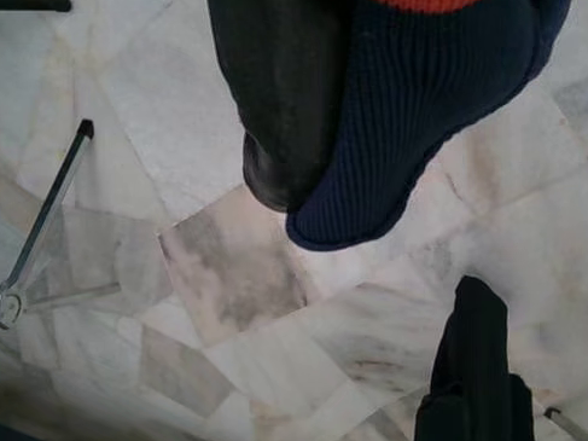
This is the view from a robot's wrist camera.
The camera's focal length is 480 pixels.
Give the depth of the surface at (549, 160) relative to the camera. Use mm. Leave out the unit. 750
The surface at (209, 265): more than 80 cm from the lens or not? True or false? true
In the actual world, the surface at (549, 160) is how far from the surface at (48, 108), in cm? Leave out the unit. 91.8
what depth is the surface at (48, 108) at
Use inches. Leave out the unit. 37.6
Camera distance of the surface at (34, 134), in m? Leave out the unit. 0.997
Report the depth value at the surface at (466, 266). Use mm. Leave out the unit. 883
